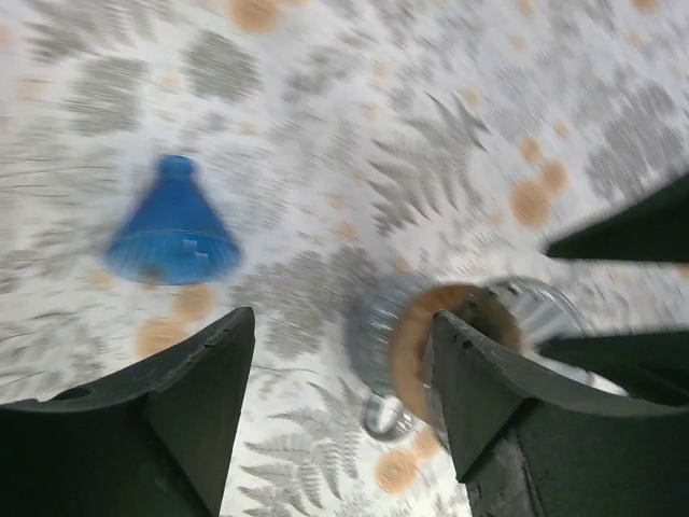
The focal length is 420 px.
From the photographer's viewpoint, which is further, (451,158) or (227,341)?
(451,158)

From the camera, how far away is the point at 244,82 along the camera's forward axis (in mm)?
353

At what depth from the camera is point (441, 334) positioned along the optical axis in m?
0.132

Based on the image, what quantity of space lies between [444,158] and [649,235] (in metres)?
0.229

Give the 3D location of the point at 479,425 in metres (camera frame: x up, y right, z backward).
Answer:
(-0.037, 0.030, -0.095)

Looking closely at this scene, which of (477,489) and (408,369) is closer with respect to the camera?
(477,489)

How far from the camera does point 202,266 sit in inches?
13.39

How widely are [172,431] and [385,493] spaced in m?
0.362

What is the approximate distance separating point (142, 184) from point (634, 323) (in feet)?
1.681

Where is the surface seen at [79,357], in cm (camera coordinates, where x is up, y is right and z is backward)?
(-7.3, -20.7, -32.2)

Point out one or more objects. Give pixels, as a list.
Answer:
- blue cone filter (172, 232)

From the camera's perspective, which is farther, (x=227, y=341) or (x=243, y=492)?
(x=243, y=492)

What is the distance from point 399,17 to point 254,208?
0.225 metres

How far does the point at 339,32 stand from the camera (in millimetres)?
374

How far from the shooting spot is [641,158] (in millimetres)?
460

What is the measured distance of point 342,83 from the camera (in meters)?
0.375

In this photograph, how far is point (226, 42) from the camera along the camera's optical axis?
34.9 cm

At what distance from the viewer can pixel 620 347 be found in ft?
0.551
